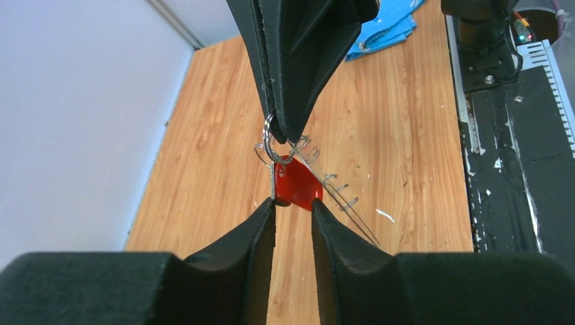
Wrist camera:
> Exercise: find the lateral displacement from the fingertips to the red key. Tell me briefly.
Probably 4 mm to the right.
